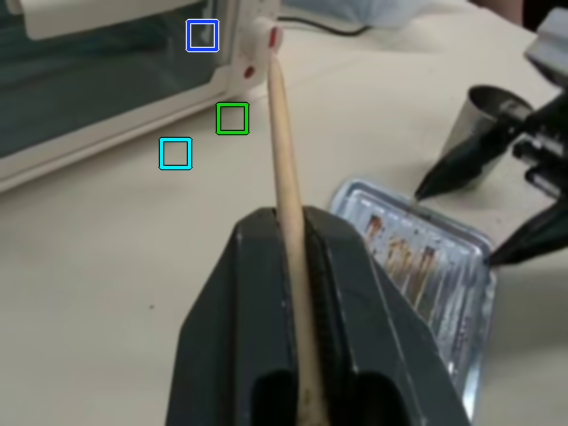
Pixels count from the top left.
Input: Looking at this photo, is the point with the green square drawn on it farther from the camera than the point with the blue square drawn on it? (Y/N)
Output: Y
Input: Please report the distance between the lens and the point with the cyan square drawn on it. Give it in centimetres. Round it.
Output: Its depth is about 41 centimeters.
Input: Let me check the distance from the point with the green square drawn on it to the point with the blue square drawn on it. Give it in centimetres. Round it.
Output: Just about 9 centimeters.
